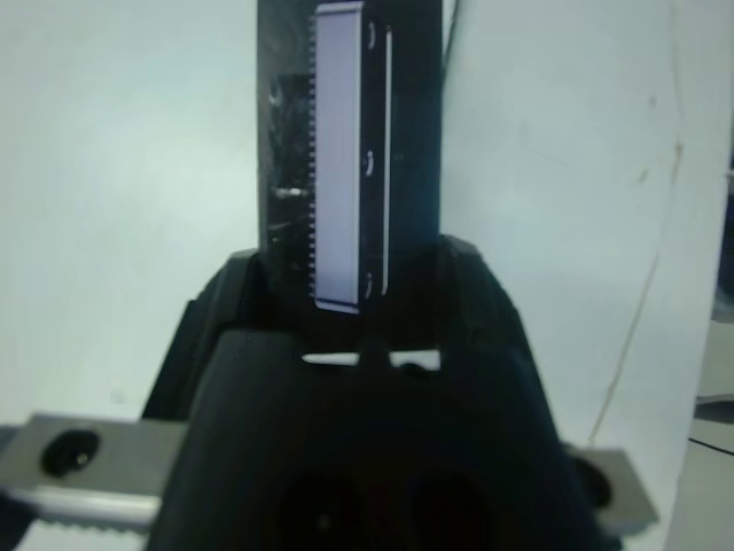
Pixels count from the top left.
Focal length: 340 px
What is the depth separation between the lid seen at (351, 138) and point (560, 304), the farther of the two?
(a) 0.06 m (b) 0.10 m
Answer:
(b)
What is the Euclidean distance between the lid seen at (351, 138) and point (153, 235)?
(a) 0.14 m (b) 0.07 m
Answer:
(a)
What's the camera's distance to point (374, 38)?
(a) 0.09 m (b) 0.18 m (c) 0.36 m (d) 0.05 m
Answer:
(a)
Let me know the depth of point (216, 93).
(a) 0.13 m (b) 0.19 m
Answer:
(b)
